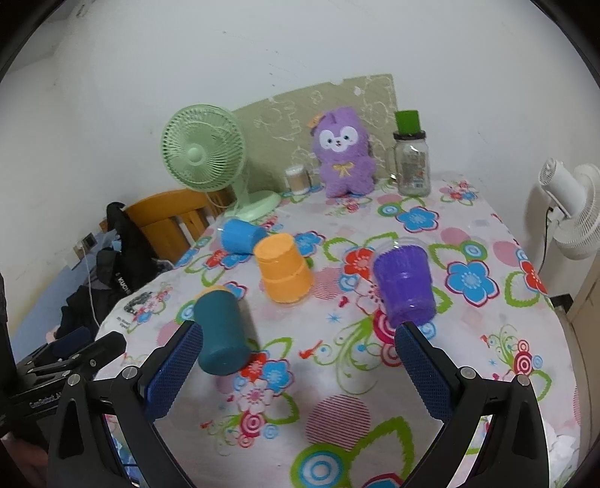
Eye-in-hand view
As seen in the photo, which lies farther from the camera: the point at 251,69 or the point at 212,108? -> the point at 251,69
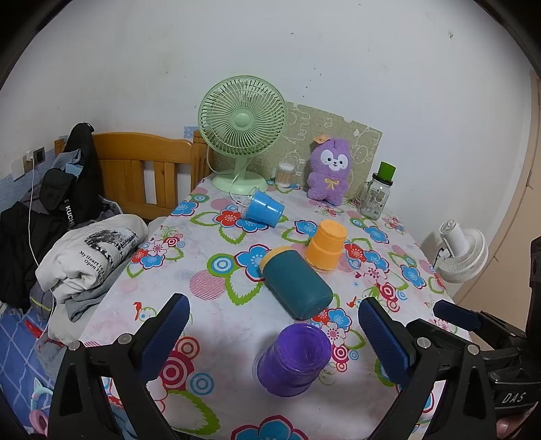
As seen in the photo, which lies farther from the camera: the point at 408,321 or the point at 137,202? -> the point at 137,202
